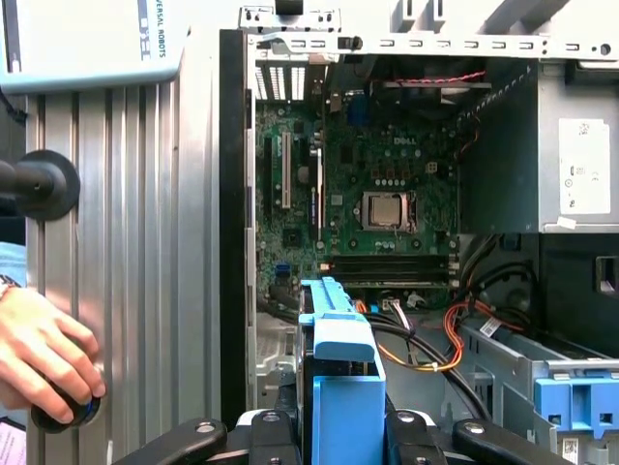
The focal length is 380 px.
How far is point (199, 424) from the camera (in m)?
0.103
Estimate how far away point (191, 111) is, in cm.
45.9
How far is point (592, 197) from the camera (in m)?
0.313
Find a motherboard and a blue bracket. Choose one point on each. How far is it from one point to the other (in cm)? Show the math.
Motherboard: pixel (358, 199), depth ≈ 44.7 cm
Blue bracket: pixel (349, 402), depth ≈ 10.7 cm
Gap in the image plane ≈ 10.2 cm
Depth gap = 44.7 − 10.7 = 34.0 cm
Distance = √(gap in the image plane² + depth gap²) = √(10.2² + 34.0²) = 35.5 cm
